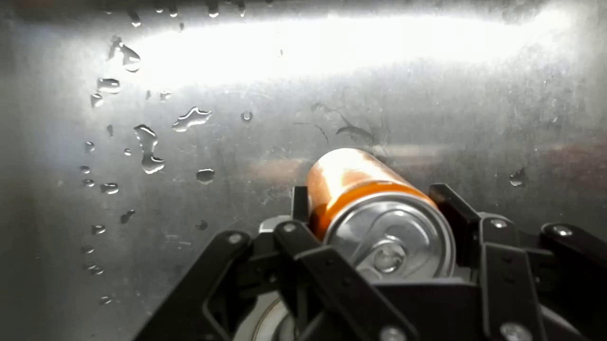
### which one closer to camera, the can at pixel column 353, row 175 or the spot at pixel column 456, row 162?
The can at pixel column 353, row 175

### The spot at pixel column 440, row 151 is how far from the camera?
21.4 centimetres

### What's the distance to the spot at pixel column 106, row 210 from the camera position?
21.4 centimetres

